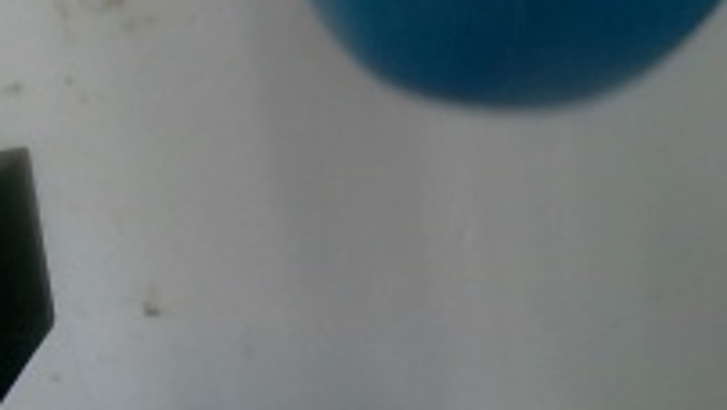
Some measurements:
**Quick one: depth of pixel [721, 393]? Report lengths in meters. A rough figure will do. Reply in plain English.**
The picture puts pixel [721, 393] at a depth of 0.31 metres.

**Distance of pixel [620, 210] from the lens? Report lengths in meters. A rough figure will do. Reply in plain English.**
The z-distance from the camera to pixel [620, 210] is 0.29 metres.

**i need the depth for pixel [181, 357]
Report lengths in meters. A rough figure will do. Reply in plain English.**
Relative to the camera, pixel [181, 357] sits at a depth of 0.33 metres.

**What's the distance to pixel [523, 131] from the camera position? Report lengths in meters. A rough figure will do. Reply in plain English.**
Pixel [523, 131] has a depth from the camera of 0.28 metres.

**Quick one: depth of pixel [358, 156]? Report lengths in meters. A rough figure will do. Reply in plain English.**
Seen from the camera, pixel [358, 156] lies at a depth of 0.29 metres.

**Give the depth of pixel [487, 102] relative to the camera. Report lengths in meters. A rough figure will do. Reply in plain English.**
The picture puts pixel [487, 102] at a depth of 0.28 metres.

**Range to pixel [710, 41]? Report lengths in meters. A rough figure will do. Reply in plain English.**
Pixel [710, 41] sits 0.27 metres from the camera.

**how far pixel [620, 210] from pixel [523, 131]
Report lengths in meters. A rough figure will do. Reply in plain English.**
The Euclidean distance from pixel [620, 210] to pixel [523, 131] measures 0.05 metres.

